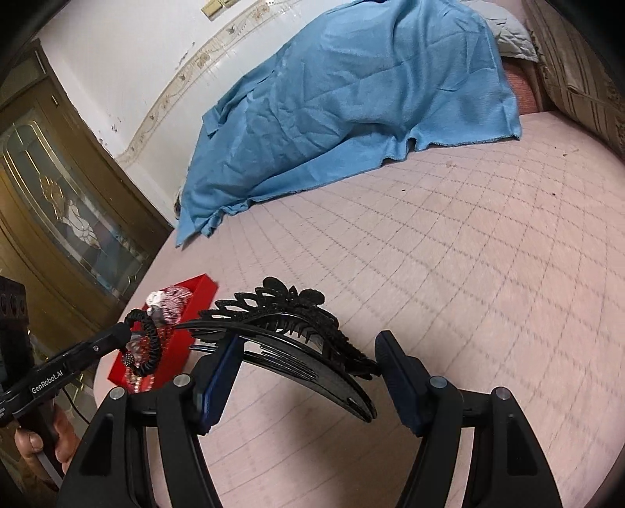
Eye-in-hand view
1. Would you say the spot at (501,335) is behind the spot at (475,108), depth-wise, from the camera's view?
No
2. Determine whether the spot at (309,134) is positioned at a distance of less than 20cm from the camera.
No
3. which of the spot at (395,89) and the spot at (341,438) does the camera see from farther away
The spot at (395,89)
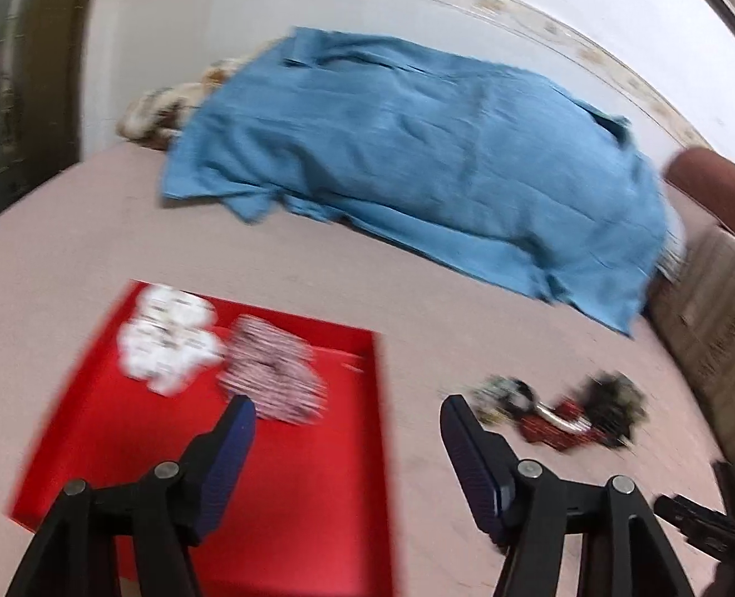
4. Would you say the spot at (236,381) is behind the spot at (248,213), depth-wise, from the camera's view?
No
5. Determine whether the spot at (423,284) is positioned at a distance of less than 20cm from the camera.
No
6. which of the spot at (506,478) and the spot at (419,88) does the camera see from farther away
The spot at (419,88)
